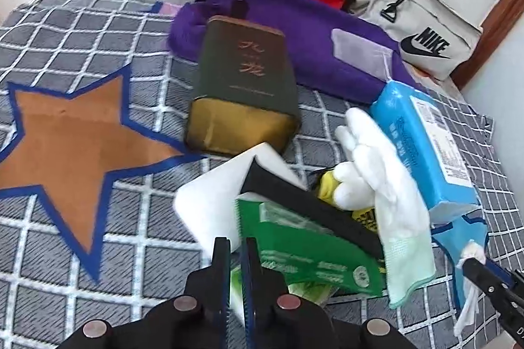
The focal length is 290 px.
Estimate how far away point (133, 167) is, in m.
0.208
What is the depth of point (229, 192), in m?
0.182
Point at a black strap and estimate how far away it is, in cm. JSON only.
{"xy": [313, 203], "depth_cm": 19.6}
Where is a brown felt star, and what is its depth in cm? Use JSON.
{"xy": [73, 152], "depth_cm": 19.9}
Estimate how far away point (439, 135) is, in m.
0.260
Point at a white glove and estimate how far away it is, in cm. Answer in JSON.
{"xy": [379, 185], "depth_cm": 19.5}
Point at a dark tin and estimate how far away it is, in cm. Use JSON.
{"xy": [242, 86], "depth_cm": 19.6}
